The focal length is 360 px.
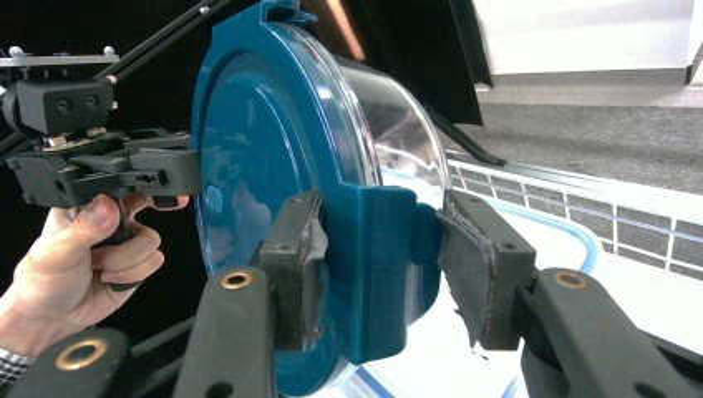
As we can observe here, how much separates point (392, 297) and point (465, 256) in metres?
0.025

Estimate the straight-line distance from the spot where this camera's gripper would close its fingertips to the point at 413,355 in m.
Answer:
0.372

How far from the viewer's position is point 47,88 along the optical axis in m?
0.209

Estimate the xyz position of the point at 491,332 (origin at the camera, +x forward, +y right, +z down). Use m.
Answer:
(0.075, 0.029, 0.028)

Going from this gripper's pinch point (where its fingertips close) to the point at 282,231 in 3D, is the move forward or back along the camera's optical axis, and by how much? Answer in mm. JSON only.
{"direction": "back", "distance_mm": 36}

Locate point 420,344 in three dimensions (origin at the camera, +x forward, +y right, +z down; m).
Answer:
(0.435, 0.084, 0.176)

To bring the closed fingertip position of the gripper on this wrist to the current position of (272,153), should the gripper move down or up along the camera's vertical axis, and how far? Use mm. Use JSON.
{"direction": "up", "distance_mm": 24}

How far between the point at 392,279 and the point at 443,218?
0.070ft

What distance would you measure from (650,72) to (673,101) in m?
0.163

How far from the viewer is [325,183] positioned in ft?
0.321

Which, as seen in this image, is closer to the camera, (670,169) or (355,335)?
(355,335)

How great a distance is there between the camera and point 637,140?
4.086 feet

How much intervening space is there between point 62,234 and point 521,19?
1.754 meters

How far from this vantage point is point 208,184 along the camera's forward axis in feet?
0.699

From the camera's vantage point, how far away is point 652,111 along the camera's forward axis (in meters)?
1.300

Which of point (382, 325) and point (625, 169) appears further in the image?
point (625, 169)

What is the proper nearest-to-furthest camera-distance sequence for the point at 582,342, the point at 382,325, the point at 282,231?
the point at 582,342 → the point at 282,231 → the point at 382,325

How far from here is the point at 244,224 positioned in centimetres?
18.9

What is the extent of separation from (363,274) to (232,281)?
0.037 metres

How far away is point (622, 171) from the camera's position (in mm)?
1191

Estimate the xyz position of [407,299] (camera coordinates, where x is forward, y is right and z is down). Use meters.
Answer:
(0.102, 0.016, 0.029)

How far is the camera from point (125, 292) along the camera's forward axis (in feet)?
0.840

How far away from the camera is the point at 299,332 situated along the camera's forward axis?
0.233 ft

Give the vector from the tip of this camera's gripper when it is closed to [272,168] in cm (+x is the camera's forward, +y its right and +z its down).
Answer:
(3.2, -4.0, -1.9)

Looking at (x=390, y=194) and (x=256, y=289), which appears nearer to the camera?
(x=256, y=289)

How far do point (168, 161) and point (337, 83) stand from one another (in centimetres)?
12.3

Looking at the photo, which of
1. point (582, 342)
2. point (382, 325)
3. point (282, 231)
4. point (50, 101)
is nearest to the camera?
point (582, 342)
